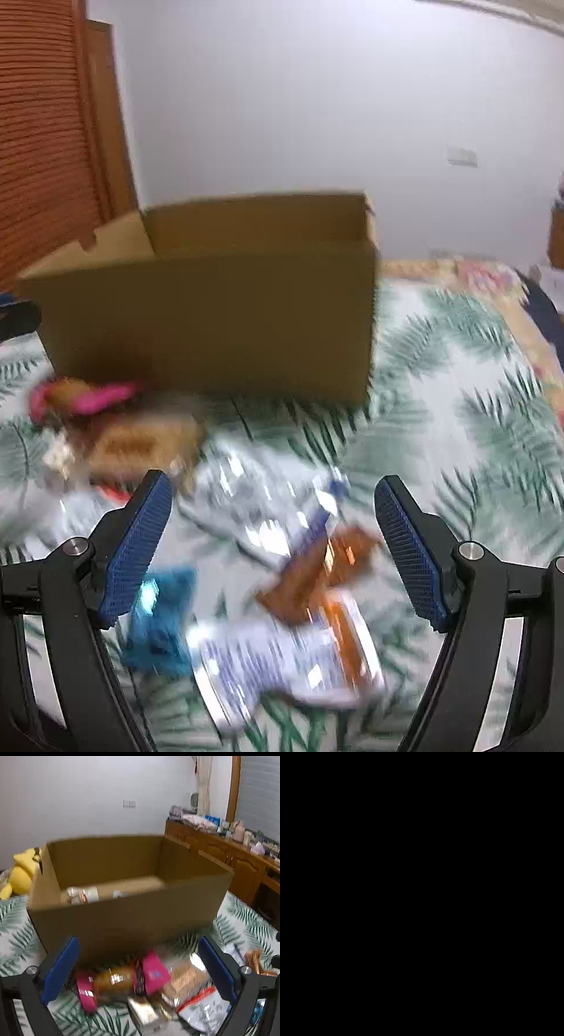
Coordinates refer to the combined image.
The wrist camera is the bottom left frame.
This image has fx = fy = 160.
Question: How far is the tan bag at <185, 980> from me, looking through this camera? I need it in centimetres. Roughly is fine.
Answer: Estimated at 19 centimetres.

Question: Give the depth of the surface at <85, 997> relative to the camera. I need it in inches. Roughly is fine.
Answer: Approximately 6 inches.

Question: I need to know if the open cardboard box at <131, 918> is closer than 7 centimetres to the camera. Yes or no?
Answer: No.

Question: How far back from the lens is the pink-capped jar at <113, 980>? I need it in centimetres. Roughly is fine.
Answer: The pink-capped jar at <113, 980> sits about 16 centimetres away.

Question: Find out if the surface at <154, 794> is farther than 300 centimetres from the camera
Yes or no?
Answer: No.

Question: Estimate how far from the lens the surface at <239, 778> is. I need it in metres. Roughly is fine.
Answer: About 1.25 metres.

